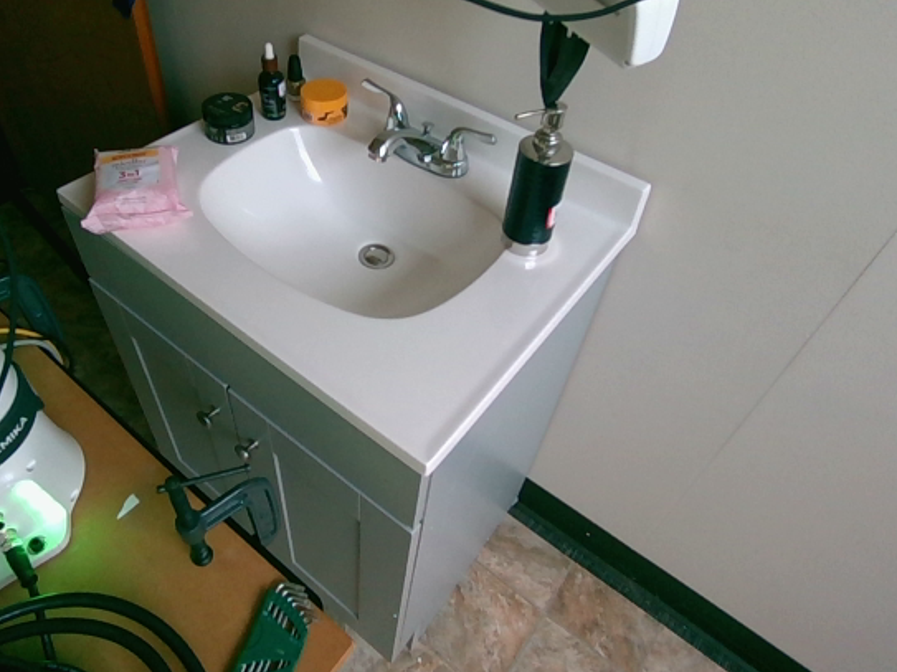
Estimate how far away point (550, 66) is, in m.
0.65
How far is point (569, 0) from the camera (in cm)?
57.8
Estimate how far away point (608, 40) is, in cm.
55.4
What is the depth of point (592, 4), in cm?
55.5
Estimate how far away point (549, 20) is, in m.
0.62
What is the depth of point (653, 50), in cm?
53.8
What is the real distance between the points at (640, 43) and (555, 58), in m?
0.12
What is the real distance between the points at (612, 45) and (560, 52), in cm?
7.7
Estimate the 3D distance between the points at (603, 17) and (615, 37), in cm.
2.0
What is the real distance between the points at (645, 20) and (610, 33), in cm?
4.1
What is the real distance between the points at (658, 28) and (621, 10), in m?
0.03
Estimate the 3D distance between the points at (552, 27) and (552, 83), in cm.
5.4
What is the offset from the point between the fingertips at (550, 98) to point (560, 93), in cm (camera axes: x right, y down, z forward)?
0.7, -0.1, -1.4
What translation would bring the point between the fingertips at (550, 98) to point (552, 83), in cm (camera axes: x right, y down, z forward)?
-0.6, -0.7, -2.9
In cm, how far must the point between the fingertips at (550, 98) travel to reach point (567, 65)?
5.4
